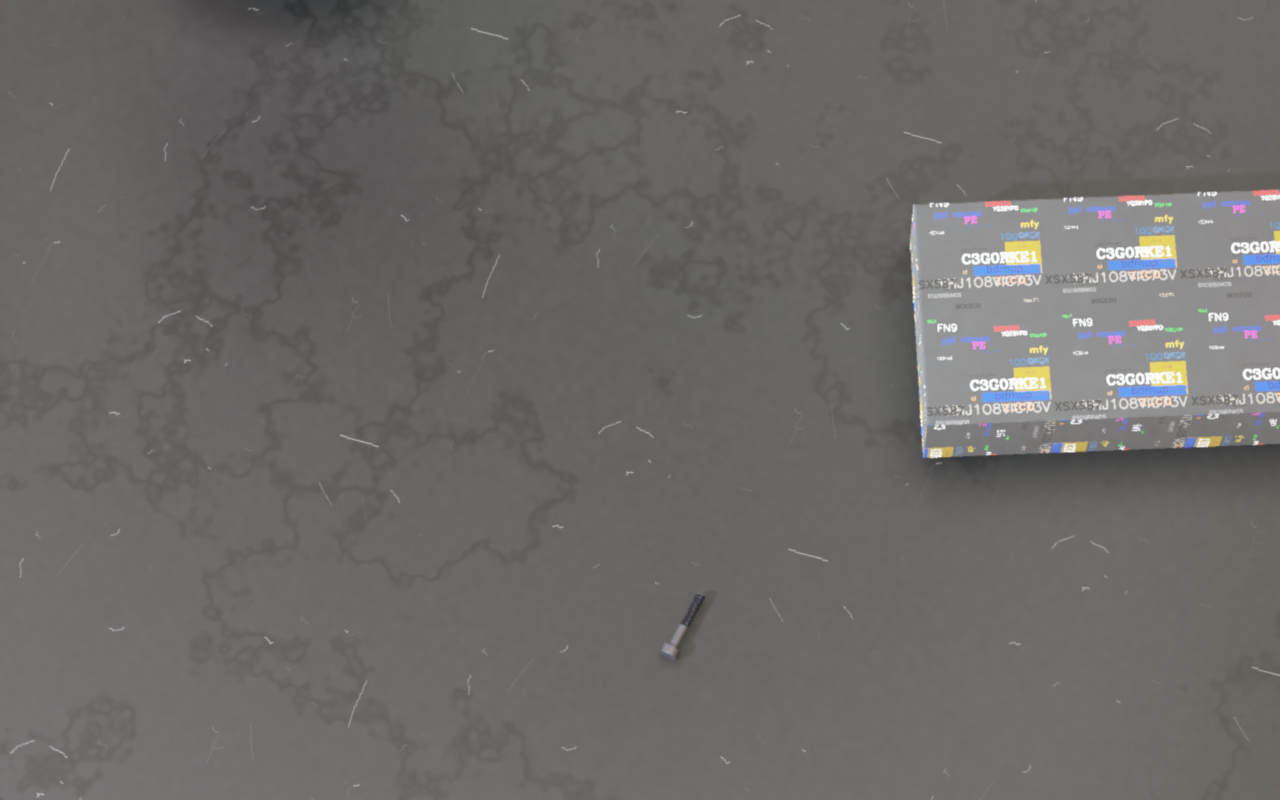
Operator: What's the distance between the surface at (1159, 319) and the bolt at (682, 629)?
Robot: 0.21 m
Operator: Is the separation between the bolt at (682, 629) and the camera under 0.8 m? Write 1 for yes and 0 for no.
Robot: 0
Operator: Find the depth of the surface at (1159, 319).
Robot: 1.37 m
